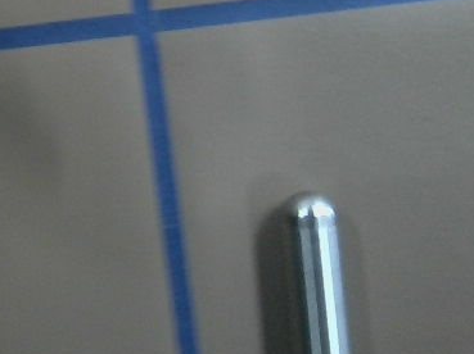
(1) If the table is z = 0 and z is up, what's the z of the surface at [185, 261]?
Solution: 0.0 centimeters.
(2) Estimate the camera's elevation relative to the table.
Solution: 27.0 centimeters.
